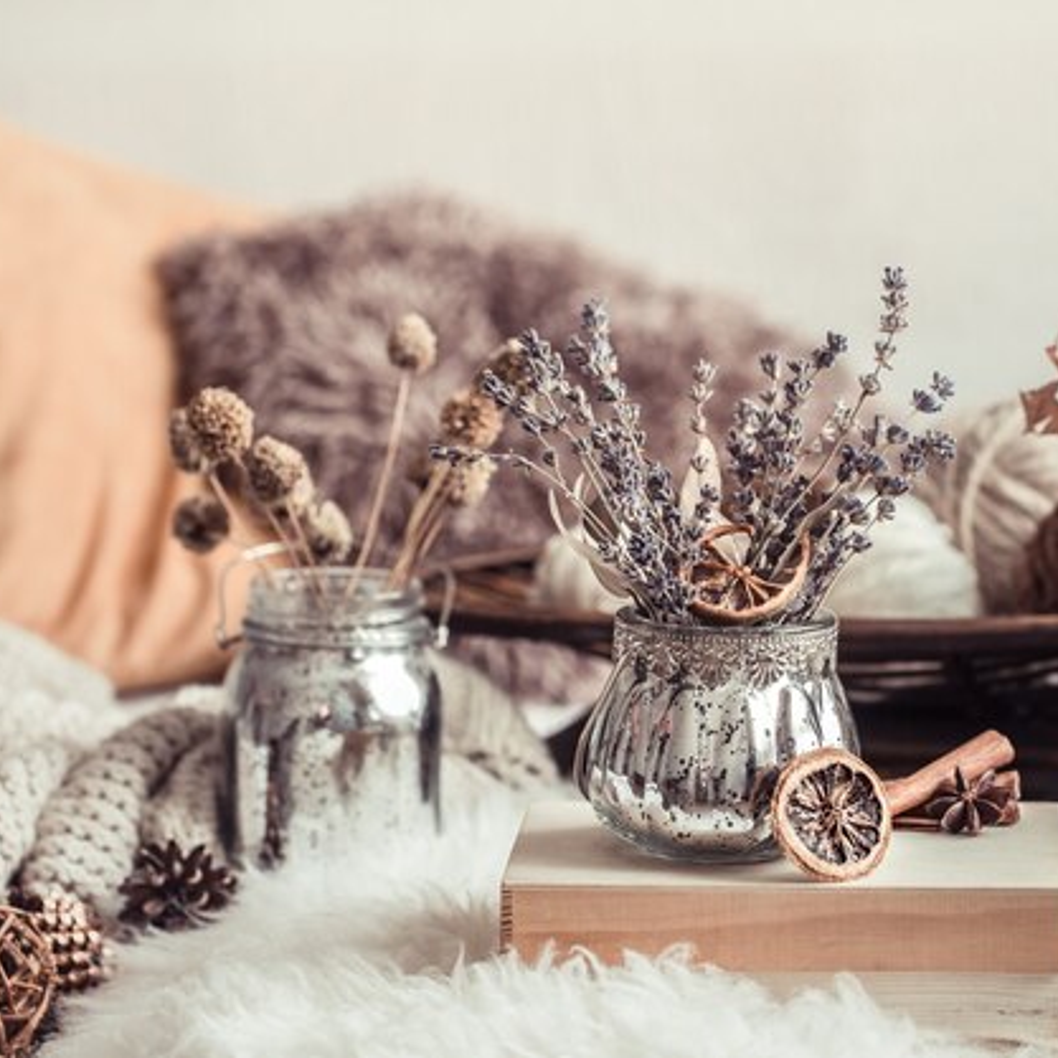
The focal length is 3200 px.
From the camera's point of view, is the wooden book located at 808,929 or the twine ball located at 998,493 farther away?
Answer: twine ball
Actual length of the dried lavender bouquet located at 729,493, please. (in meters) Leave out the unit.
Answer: 0.19
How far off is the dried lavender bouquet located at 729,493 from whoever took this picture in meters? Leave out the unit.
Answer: 1.23
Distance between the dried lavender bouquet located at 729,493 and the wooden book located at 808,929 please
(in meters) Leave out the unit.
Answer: 0.19
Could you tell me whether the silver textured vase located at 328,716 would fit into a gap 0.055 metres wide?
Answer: Nope
